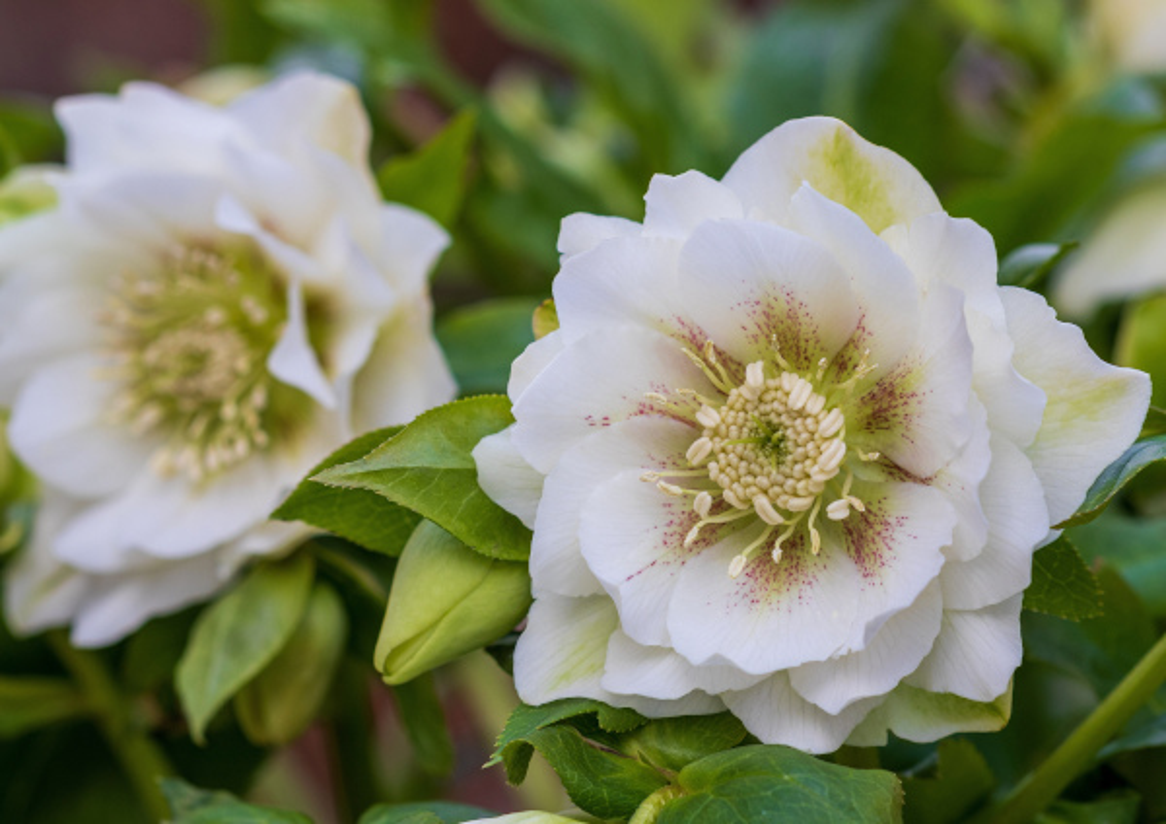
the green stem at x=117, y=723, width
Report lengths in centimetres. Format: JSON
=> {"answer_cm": 0.5}
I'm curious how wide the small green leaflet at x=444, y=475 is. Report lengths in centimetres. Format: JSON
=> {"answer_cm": 1.4}
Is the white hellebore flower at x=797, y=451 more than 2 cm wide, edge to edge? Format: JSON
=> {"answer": true}
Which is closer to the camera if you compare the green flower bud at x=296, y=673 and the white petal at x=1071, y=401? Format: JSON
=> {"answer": "white petal"}
